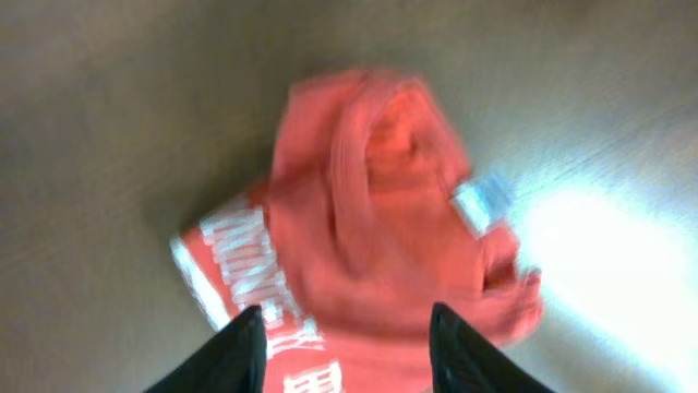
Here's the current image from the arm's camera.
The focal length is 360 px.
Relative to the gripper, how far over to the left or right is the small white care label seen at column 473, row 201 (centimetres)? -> 8.9 to the right
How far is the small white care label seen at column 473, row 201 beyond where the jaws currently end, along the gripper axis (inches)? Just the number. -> 6.1
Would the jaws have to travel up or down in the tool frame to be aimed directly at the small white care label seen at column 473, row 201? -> down
